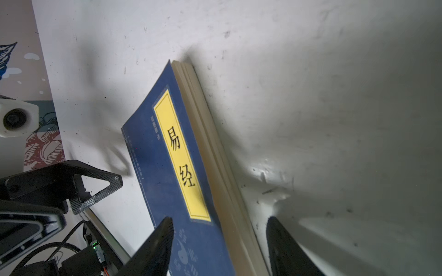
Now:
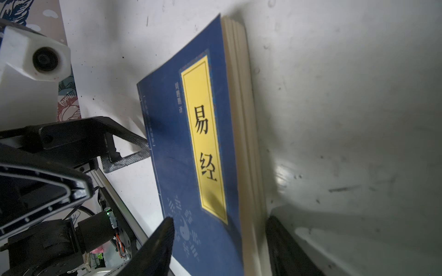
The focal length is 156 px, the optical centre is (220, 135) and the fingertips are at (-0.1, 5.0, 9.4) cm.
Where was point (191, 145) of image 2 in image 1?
[171, 163]
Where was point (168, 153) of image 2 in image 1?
[155, 179]
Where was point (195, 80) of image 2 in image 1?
[164, 109]
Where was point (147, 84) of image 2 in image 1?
[129, 125]
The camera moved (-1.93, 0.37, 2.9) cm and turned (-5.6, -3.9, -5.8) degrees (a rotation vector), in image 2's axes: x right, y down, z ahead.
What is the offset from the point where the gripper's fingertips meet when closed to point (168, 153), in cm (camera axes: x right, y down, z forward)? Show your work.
Match in image 1: (155, 179)
Lens distortion: small
Corrected for the turn = (155, 179) rotated by (5.6, 3.9, 5.8) degrees = (165, 156)
Parallax in x = 165 - 168 = -3 px, too small to triangulate
Depth by eye ≈ 13.7 cm
Right of the camera ≈ -4.5 cm
Down from the camera ≈ 1.4 cm
From the fingertips = (right, down, depth) - fingertips = (-4.5, 1.4, 13.7) - (-0.1, 5.0, 9.4) = (-4.4, -3.6, 4.3) cm
Between the fingers? no
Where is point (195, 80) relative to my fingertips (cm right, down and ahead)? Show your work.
Match in image 1: (164, 109)
Lens distortion: small, but non-square pixels can throw off triangulation
Depth by eye ≈ 9.4 cm
Right of the camera ≈ -1.5 cm
Down from the camera ≈ -3.1 cm
From the fingertips = (right, down, depth) - fingertips = (-1.5, -3.1, 9.4) - (-0.1, 5.0, 9.4) = (-1.4, -8.1, 0.0) cm
Between the fingers? no
